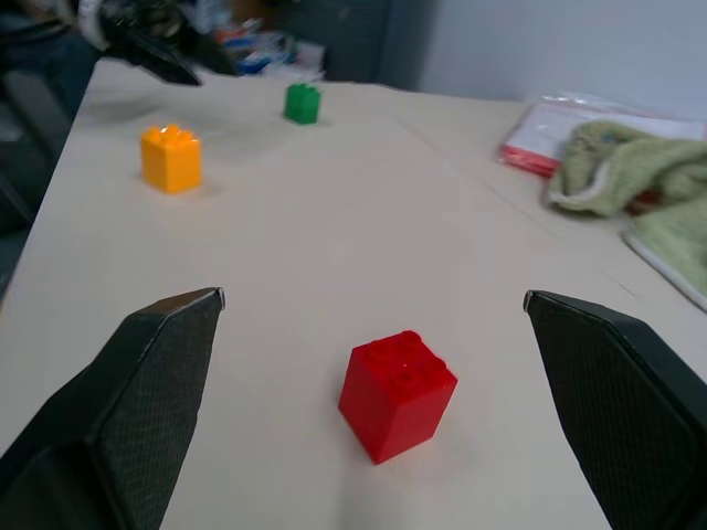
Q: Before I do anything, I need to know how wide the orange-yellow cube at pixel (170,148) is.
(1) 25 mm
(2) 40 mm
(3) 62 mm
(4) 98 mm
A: 2
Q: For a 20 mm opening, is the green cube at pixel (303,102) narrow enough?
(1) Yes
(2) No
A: 2
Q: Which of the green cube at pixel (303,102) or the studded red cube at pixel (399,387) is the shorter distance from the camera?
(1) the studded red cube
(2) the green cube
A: 1
